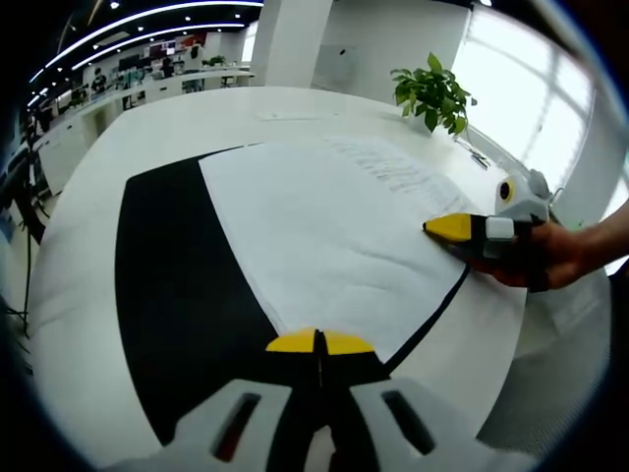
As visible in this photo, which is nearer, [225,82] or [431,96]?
[431,96]

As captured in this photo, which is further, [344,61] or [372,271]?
[344,61]

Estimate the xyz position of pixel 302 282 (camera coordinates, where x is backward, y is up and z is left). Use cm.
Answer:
(-14.5, -3.3, 1.0)

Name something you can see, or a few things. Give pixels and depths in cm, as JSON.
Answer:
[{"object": "potted plant", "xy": [432, 93], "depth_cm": 59.9}]

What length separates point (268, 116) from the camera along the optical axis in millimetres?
407

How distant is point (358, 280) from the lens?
15.4cm

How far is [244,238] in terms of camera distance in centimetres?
16.2

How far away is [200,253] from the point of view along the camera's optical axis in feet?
0.475

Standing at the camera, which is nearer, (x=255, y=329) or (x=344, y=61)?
(x=255, y=329)

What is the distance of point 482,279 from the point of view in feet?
0.627

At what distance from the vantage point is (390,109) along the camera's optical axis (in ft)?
3.379

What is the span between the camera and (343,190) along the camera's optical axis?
0.760ft

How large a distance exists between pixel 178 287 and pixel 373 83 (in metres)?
3.144

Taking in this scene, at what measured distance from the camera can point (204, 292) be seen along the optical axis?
12.5cm

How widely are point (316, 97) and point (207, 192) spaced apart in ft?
2.450

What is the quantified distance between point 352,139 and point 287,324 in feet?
1.157

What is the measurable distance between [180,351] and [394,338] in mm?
143

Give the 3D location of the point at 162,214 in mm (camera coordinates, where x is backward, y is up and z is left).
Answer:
(-161, 20, 150)
